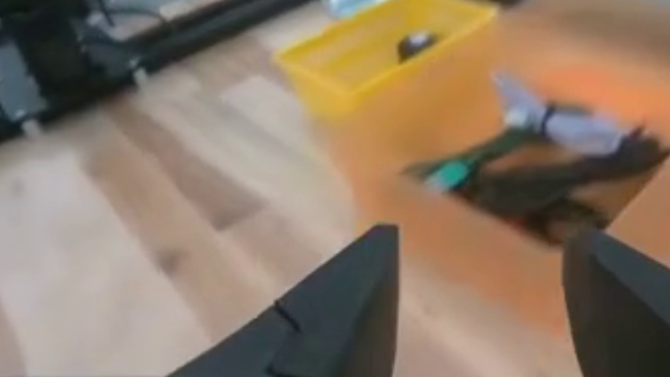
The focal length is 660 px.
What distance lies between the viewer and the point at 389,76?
0.459 meters

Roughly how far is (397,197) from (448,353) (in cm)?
9.0

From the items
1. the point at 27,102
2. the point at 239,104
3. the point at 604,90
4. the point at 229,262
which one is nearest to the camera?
the point at 229,262

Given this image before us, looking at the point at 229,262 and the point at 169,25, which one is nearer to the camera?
the point at 229,262

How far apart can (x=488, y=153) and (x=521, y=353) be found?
134 mm

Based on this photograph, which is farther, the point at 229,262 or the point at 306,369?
the point at 229,262

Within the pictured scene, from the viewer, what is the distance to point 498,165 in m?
0.423

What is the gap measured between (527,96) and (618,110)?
0.087 meters

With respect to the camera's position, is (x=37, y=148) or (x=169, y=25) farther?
(x=169, y=25)

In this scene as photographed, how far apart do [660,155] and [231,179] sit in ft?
0.993

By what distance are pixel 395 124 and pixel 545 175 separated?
0.398 feet

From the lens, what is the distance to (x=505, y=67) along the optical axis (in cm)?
49.1

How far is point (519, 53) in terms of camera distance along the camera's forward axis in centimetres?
49.5

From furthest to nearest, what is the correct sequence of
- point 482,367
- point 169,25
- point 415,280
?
point 169,25 > point 415,280 > point 482,367

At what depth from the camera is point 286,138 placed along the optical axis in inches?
21.09

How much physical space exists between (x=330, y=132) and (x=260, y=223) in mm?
106

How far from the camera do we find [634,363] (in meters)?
0.077

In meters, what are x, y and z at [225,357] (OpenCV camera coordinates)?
(-0.010, 0.016, 0.067)

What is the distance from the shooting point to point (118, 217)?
0.505 meters

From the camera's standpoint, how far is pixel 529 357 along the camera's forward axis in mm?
321

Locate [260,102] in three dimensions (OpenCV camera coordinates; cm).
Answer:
(-6.4, -7.6, 59.3)

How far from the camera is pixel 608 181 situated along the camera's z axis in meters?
0.363

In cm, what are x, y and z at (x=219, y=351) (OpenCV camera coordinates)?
(-1.1, 1.6, 6.8)
